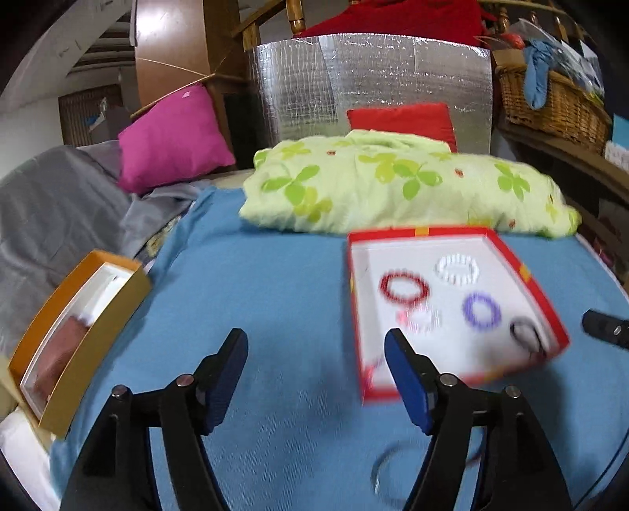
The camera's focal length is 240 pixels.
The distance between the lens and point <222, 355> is 9.0 centimeters.
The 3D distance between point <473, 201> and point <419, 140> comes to 39.0 centimeters.
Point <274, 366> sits 24.0 centimeters from the camera.
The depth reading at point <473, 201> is 34.7 centimeters.
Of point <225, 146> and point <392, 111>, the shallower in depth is point <225, 146>.
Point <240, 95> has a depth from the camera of 77.2 centimeters.
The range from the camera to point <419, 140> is 61.8 centimeters.
